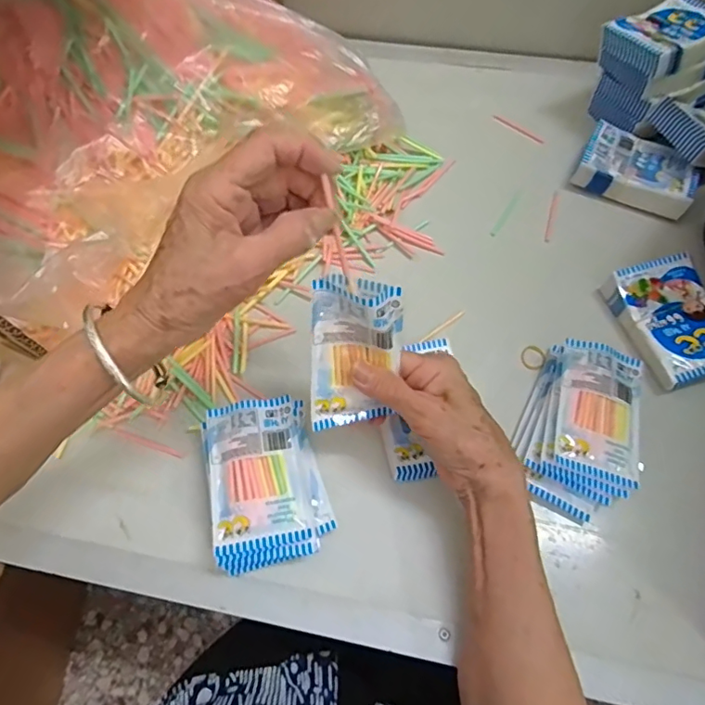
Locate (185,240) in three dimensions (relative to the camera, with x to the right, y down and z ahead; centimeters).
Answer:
(-8.2, -5.5, 25.6)

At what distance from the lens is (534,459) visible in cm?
38.0

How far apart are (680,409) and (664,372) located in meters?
0.032

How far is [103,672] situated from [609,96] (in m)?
1.128

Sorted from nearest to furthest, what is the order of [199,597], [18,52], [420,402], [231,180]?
1. [231,180]
2. [420,402]
3. [199,597]
4. [18,52]

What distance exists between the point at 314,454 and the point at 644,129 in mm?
453

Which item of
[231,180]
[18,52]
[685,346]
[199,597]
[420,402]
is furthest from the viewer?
[18,52]

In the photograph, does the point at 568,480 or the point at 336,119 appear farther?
the point at 336,119

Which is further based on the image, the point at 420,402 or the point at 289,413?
the point at 289,413

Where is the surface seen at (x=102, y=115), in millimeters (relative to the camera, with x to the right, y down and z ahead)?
(-216, -204, 448)

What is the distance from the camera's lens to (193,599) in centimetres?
36.8

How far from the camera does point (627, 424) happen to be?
387 mm

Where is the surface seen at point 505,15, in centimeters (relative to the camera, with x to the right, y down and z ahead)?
(21.0, -46.3, 71.4)

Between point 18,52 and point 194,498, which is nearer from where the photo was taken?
point 194,498

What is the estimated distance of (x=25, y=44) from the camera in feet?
1.498

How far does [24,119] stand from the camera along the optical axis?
44.2 cm

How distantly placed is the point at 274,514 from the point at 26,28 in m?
0.473

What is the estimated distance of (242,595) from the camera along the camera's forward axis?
36.6 cm

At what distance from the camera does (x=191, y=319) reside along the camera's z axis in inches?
10.40

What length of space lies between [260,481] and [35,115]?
1.206 ft

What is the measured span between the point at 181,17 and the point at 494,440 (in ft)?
1.513

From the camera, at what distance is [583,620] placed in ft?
1.168

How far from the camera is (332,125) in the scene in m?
0.475
